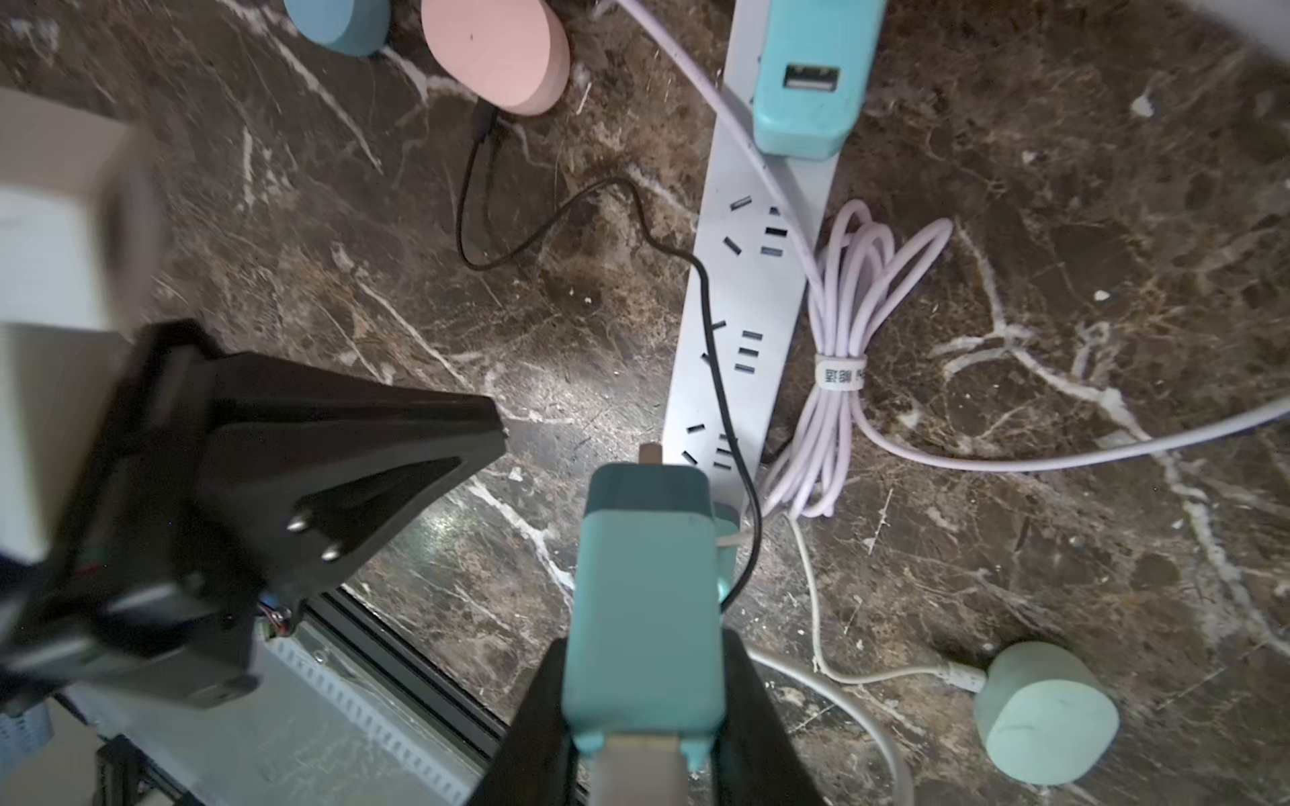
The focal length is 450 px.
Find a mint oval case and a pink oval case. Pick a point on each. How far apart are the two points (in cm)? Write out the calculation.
Mint oval case: at (1044, 712), depth ~ 19.5 cm
Pink oval case: at (495, 52), depth ~ 17.8 cm
Difference in the image plane ~ 34.4 cm
Depth difference = 19.5 - 17.8 = 1.7 cm
Total distance = sqrt(difference in the image plane**2 + depth difference**2) = sqrt(34.4**2 + 1.7**2) = 34.4 cm
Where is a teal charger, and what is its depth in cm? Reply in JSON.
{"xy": [645, 592], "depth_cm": 7.8}
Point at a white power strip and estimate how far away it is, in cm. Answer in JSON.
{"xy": [750, 294], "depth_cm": 17.3}
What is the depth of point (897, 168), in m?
0.172
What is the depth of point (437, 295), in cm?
24.6
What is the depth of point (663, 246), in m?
0.203
